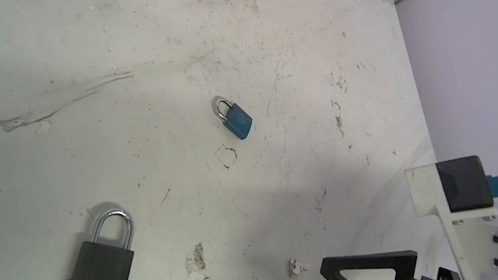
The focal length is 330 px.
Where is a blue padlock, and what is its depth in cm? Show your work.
Pixel: (238, 122)
Edges: (215, 99), (248, 131)
Size in the image = sqrt((248 - 215)^2 + (131 - 99)^2) = 46 px
Actual size: about 4.3 cm
Distance = focal length * actual size / size in the image = 330 * 4.3 / 46 = 30.8 cm
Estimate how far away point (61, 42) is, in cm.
23.6
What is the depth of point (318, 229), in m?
0.36
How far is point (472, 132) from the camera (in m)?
0.69
